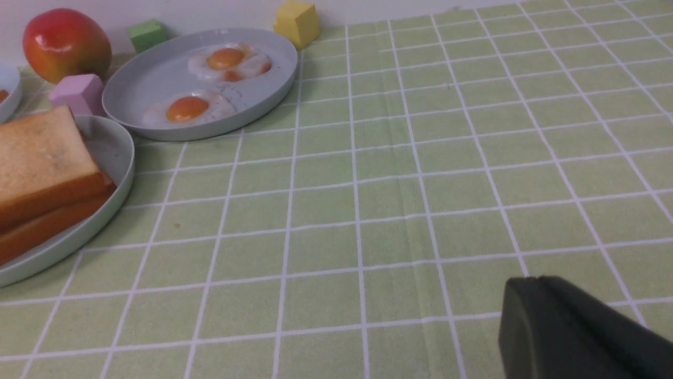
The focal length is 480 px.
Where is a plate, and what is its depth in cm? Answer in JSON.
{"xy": [153, 78], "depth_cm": 49.1}
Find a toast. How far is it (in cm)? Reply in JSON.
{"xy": [50, 171], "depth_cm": 33.6}
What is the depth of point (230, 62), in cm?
48.5
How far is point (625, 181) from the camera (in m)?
0.31
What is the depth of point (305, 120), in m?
0.41
